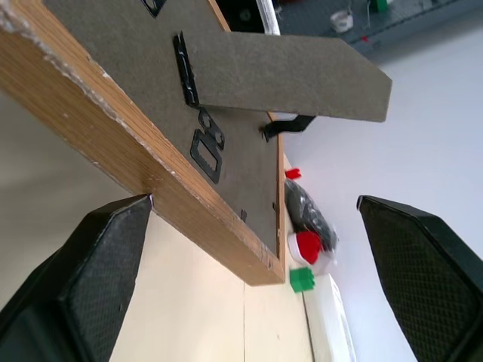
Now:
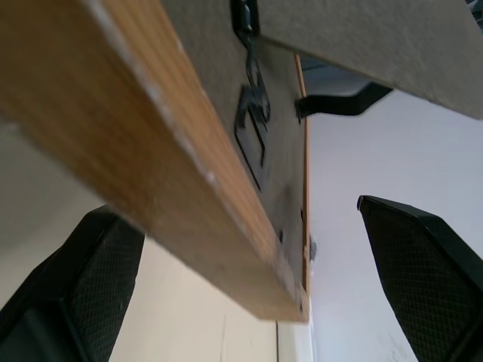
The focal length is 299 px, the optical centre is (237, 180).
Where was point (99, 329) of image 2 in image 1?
on the gripper
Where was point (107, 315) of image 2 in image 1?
on the gripper
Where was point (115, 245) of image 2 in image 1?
on the gripper
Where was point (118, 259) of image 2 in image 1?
on the gripper
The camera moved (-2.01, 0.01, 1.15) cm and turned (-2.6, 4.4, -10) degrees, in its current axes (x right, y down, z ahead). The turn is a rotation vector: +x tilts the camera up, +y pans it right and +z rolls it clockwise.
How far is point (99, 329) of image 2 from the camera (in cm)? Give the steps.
Same point in image 1: it moves with the camera, so can't triangulate
Estimated depth ≈ 6.4 cm
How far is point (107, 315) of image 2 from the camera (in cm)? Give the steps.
Same point in image 1: it moves with the camera, so can't triangulate
Estimated depth ≈ 6.8 cm
